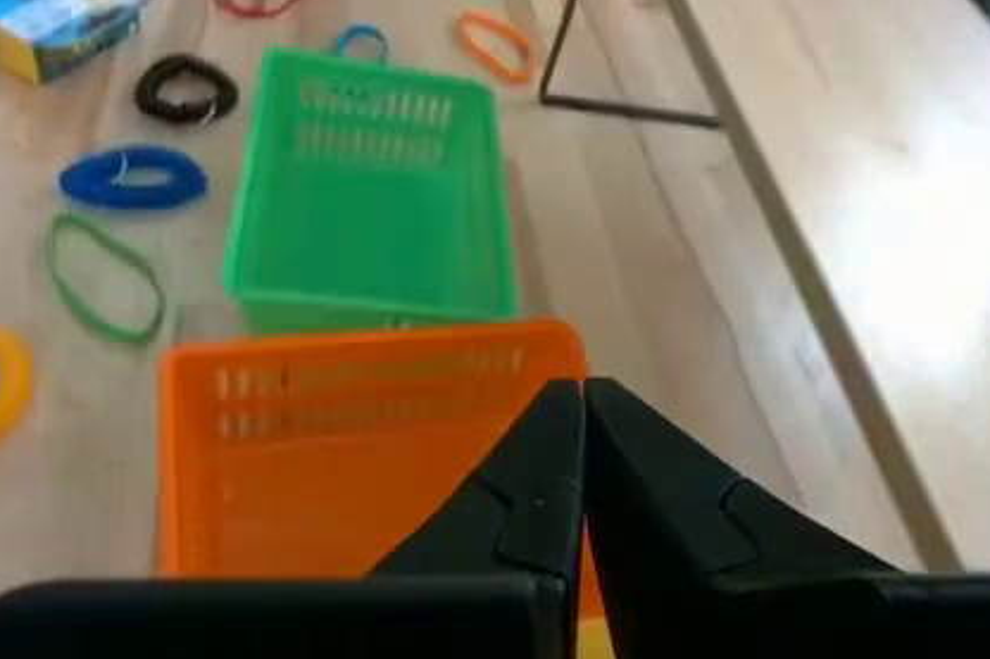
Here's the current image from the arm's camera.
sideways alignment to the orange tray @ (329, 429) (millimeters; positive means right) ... -88
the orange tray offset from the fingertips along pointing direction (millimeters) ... 173
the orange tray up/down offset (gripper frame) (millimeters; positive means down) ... 104
